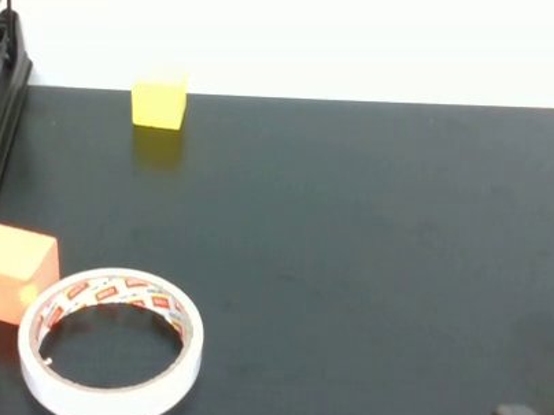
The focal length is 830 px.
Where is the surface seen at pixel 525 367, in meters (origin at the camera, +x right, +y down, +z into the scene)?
(0.134, 0.087, 0.461)

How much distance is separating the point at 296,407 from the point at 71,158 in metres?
0.245

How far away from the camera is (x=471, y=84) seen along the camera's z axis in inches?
27.53

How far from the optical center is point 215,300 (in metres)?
0.471

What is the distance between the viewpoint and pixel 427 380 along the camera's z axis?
44.5 centimetres

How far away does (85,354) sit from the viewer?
42.9 cm

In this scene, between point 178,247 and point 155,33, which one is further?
point 155,33

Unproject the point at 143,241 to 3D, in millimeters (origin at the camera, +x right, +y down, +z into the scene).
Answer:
(-82, 21, 503)

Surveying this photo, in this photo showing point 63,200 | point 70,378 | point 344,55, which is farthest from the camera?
point 344,55

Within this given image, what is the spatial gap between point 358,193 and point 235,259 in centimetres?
11.2

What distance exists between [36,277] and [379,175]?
260mm

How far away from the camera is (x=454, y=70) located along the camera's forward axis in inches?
27.21

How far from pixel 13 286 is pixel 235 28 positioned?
311mm

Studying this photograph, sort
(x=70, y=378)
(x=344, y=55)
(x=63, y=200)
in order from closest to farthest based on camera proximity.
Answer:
(x=70, y=378)
(x=63, y=200)
(x=344, y=55)

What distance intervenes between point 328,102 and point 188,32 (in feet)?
0.399

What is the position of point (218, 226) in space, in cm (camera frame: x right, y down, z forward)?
(-3.7, 1.2, 52.4)

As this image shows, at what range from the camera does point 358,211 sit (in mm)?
554

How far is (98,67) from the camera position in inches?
26.06

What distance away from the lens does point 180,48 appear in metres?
0.659

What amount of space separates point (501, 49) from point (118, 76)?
1.001ft

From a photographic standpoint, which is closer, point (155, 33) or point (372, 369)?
point (372, 369)

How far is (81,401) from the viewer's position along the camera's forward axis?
38.9 cm

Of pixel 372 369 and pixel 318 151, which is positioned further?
pixel 318 151
